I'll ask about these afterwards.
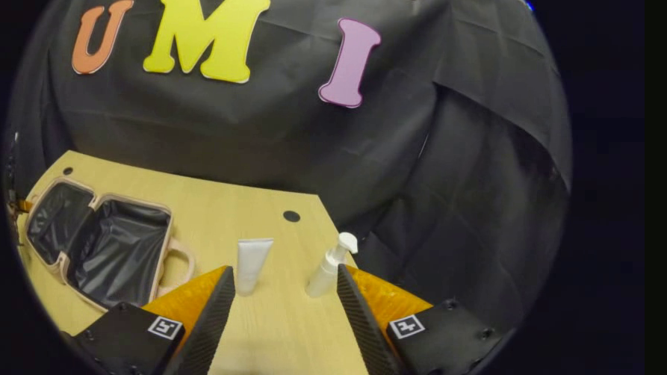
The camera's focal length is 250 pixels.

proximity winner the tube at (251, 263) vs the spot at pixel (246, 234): tube at (251, 263)
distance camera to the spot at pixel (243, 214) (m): 0.665
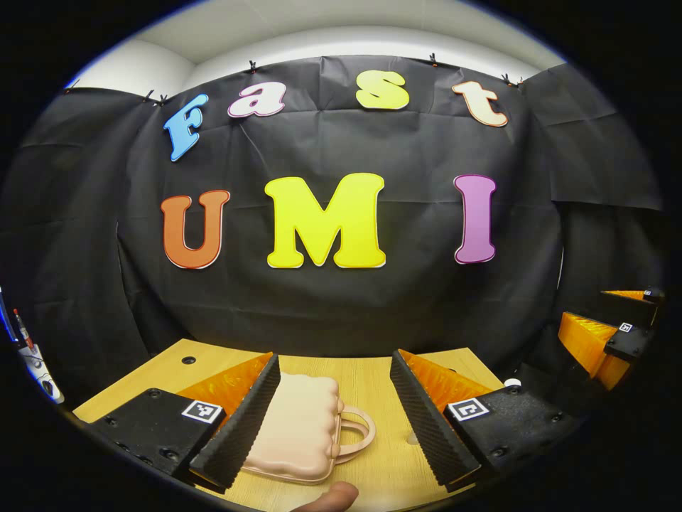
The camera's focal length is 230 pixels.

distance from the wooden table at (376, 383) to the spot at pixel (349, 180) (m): 0.621
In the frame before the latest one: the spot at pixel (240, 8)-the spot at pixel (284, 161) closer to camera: spot at pixel (240, 8)
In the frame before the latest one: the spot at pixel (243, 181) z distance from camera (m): 0.803
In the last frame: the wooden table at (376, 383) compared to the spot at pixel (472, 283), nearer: wooden table at (376, 383)
